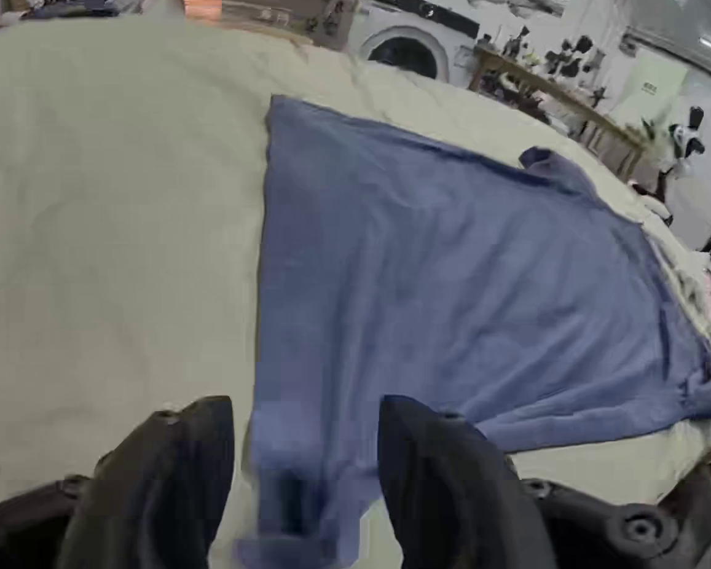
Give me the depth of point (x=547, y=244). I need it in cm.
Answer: 39.2
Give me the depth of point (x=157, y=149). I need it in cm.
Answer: 25.9
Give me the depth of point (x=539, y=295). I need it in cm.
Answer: 31.6
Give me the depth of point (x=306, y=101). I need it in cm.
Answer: 44.7
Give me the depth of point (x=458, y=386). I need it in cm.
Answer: 22.6
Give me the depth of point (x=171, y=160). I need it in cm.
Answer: 25.6
